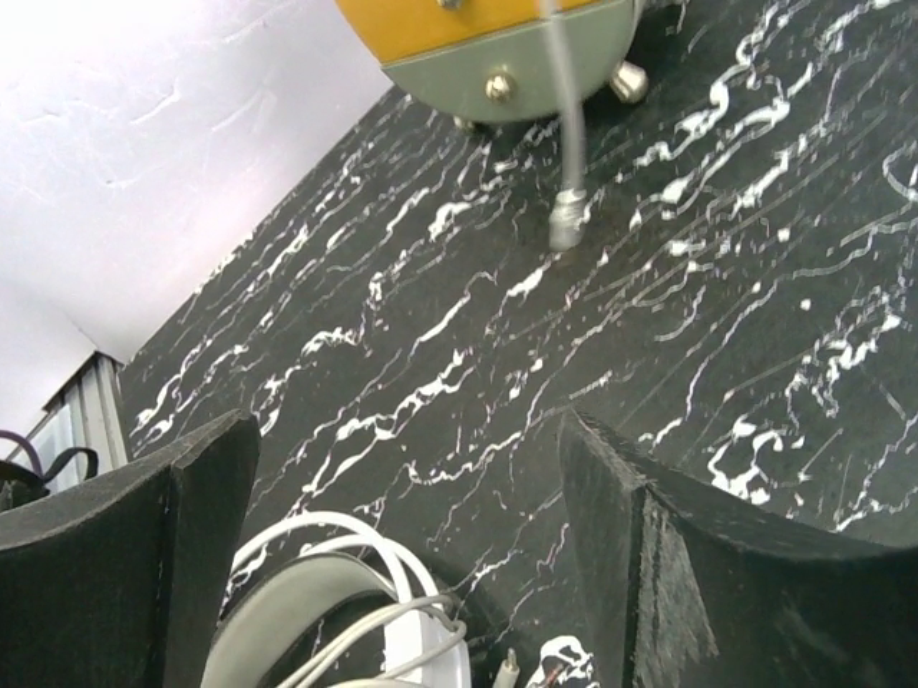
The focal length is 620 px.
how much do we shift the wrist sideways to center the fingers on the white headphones left by 5.5 cm
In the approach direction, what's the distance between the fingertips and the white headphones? 4.2 cm
